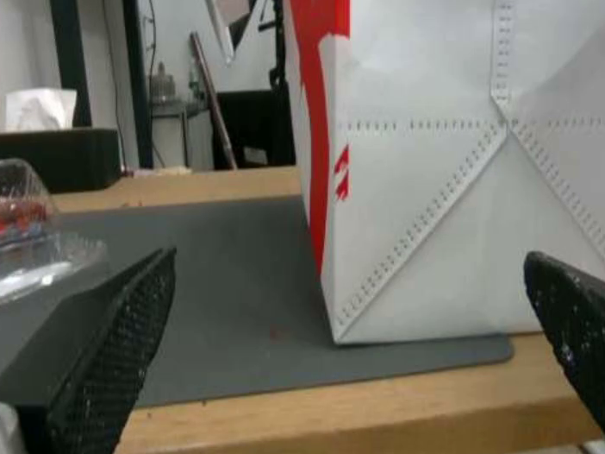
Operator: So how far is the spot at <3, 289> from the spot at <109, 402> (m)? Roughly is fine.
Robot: 0.36
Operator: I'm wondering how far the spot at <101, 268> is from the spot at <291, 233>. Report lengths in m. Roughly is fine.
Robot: 0.19
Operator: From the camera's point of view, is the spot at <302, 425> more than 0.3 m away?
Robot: no
